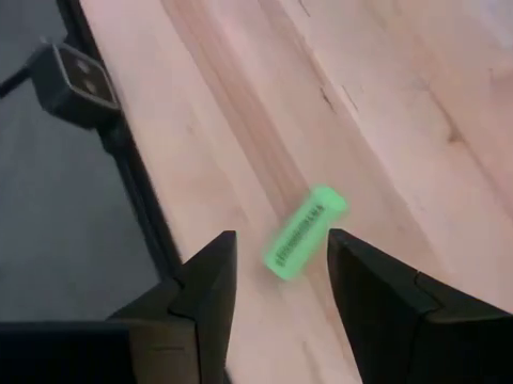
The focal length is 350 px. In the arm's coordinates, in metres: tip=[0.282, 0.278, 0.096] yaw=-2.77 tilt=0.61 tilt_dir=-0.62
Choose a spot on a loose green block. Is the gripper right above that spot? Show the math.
Loose green block: pixel (302, 232)
Where the gripper would land: (335, 244)
Gap right in the picture ≈ -0.016 m
Gap up in the picture ≈ 0.007 m
Picture right, in the arm's axes = (cos(yaw), sin(yaw)) = (cos(-2.77), sin(-2.77)) = (-0.932, -0.363)
Picture up, in the arm's axes = (-sin(yaw), cos(yaw)) = (0.363, -0.932)
Move = gap right · picture right + gap up · picture up = -0.016 · (-0.932, -0.363) + 0.007 · (0.363, -0.932) = (0.017, -0.001) m
Goal = tip + move = (0.282, 0.278) + (0.017, -0.001) = (0.299, 0.277) m
Length of the move = √(0.017² + (-0.001)²) = 0.017 m
Lined up (within 0.02 m)? 0.017 < 0.02, so yes
